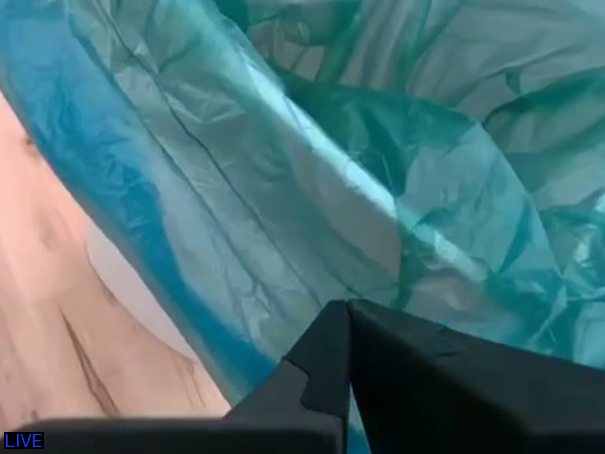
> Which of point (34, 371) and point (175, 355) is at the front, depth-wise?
Point (34, 371)
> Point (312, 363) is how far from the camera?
7.3 cm
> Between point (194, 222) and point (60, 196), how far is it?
28.5 cm
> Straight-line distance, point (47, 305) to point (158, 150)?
26.2 cm
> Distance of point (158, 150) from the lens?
11.2 cm
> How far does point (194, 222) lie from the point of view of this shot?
11.3 cm
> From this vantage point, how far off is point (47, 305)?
31.9 cm
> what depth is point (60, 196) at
34.9 cm
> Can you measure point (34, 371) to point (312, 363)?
30.0 cm
